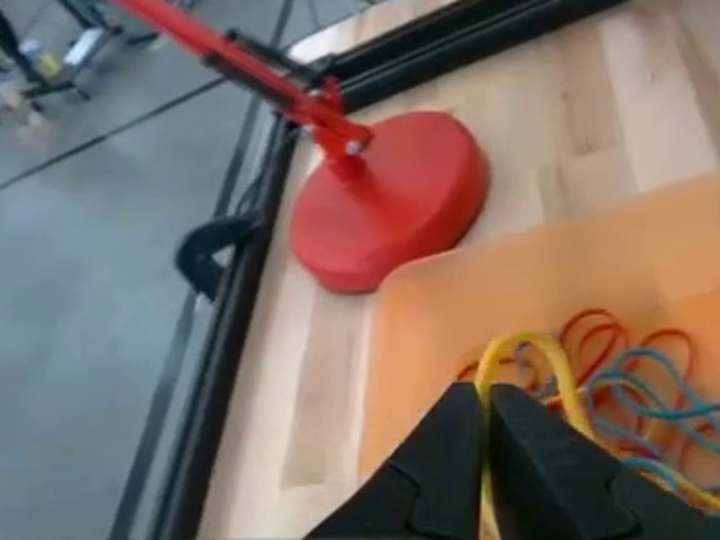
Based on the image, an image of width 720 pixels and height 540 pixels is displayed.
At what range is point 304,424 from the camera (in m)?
0.374

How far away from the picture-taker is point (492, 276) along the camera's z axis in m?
0.306

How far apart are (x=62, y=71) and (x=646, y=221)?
420.0cm

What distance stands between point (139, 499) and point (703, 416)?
1.667 metres

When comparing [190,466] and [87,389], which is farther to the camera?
[87,389]

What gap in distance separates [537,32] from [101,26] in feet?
13.615

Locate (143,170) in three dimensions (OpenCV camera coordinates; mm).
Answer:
(-961, -442, 2991)

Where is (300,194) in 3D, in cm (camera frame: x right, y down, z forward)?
(-4.2, -5.5, 47.8)

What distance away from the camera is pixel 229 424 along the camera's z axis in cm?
40.9

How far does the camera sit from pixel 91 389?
7.046ft

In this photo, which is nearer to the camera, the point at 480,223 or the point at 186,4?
the point at 480,223

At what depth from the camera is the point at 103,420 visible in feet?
6.597

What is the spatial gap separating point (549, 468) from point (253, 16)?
12.155 ft

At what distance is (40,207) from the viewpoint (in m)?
3.351

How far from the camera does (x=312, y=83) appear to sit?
0.413m

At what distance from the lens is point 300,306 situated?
443mm

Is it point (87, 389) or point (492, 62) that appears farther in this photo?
point (87, 389)

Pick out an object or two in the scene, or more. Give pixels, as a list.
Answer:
- yellow rubber band (567,383)
